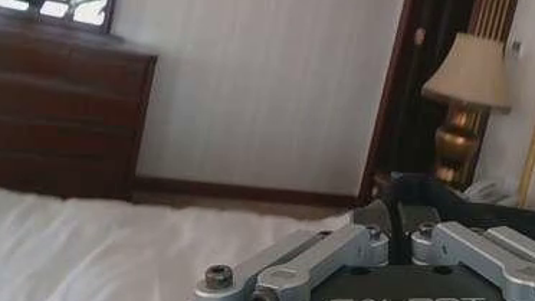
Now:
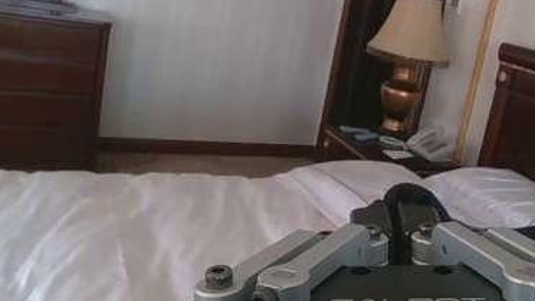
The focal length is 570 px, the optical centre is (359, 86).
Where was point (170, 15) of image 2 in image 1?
[216, 52]
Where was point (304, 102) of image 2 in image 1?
[347, 150]
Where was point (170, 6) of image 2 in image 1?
[217, 43]
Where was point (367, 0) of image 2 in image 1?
[417, 46]
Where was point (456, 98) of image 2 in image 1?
[517, 148]
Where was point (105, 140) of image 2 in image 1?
[144, 179]
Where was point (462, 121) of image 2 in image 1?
[524, 172]
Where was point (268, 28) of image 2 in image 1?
[314, 70]
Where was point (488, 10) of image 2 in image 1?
out of view
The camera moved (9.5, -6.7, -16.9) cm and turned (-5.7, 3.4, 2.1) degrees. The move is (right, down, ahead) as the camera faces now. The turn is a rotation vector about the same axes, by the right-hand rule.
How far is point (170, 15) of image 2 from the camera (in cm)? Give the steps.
Match in image 1: (216, 52)
Lens distortion: small
With the camera's turn undone = (216, 52) rotated by (5.7, -3.4, -2.1) degrees = (175, 0)
Shift in y = 0 - 15 = -15 px
Pixels from centre = 0 - 86 = -86 px
Depth = (focal length * move down - pixels from centre * move ahead) / shift = (570 * (-6.7) - (-86) * (-16.9)) / (-15) = (-3819 - 1453.4) / (-15) = -5272.4 / (-15) = 351.5 cm
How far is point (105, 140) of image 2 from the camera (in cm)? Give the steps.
Match in image 1: (144, 179)
Lens distortion: small
With the camera's turn undone = (144, 179) rotated by (5.7, -3.4, -2.1) degrees = (110, 132)
Shift in y = 132 - 140 = -8 px, too small to triangulate
Estimated depth: about 346.2 cm
